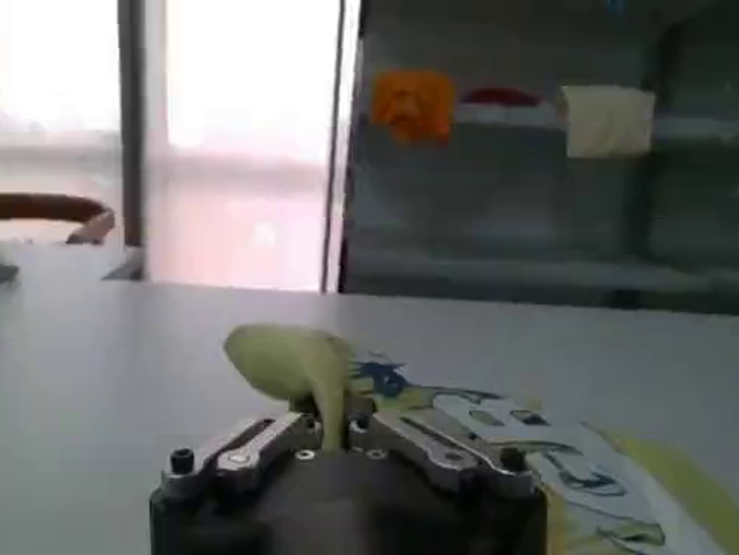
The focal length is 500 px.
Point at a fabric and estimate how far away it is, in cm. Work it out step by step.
Position in the image: (610, 110)
Endpoints: (567, 122), (652, 122)
Size in pixels = 652 - 567 = 85 px
Actual size ≈ 19.3 cm
Distance from the camera = focal length × actual size / size in pixels = 500 × 19.3 / 85 = 113.5 cm
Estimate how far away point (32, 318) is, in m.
0.50
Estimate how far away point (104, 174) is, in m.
1.74
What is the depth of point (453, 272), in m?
1.18
